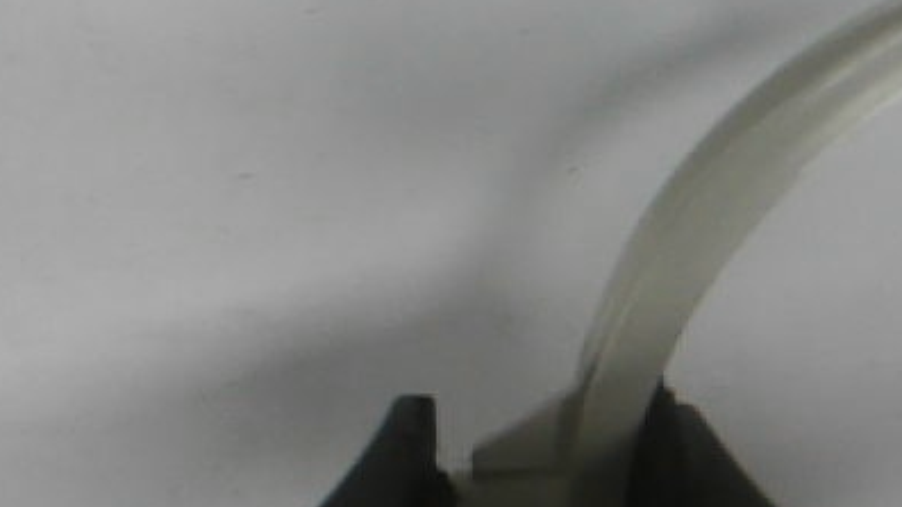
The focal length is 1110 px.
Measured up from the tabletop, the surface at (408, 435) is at 3.5 inches.
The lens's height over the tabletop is 8.0 inches.
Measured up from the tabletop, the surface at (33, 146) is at 0.0 inches.
